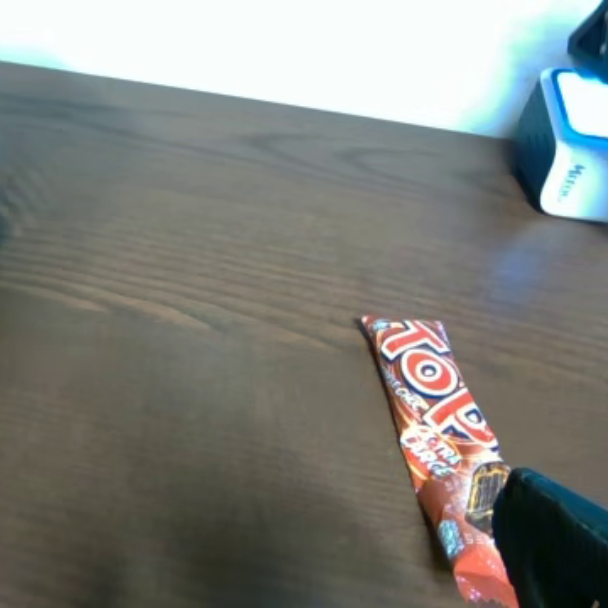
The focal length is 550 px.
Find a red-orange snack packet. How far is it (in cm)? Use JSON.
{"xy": [458, 472], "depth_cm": 24.4}
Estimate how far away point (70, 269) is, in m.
0.35
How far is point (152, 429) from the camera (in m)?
0.27
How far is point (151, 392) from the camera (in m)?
0.28
